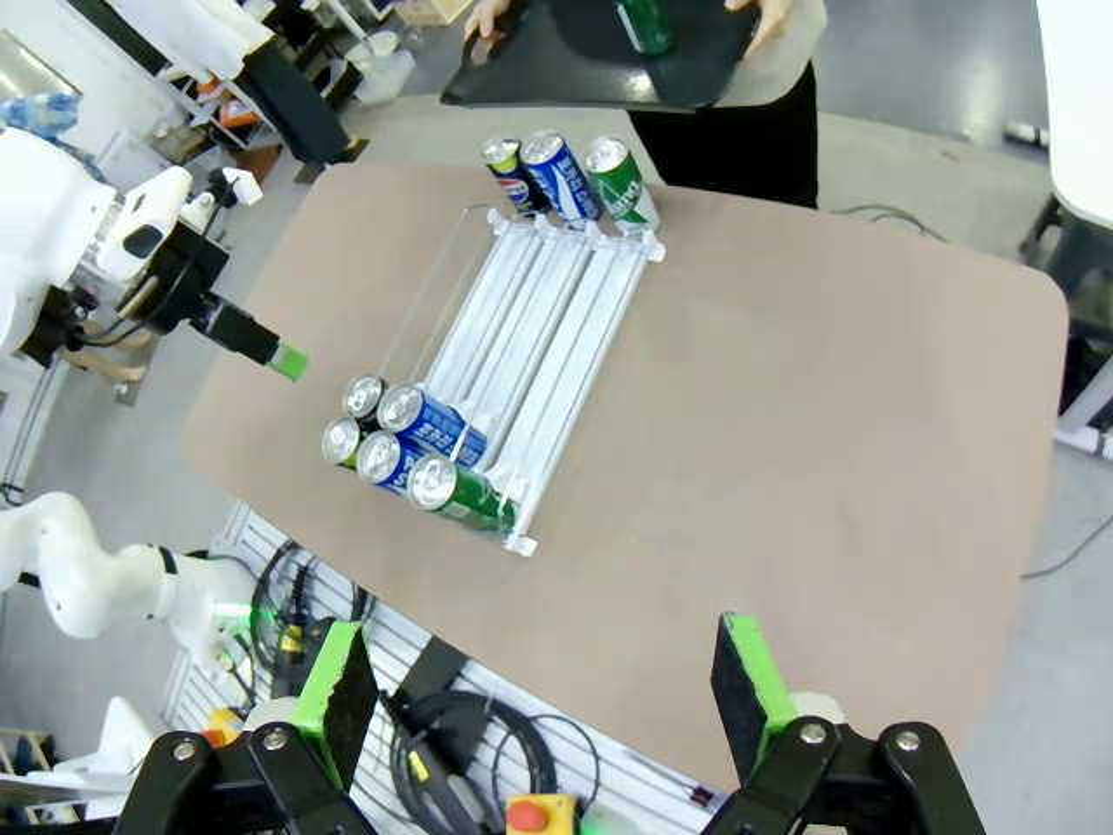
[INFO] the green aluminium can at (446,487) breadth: 46 millimeters
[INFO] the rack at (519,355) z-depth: 731 millimeters
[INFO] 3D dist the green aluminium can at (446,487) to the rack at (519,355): 235 millimeters
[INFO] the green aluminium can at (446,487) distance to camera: 547 millimeters
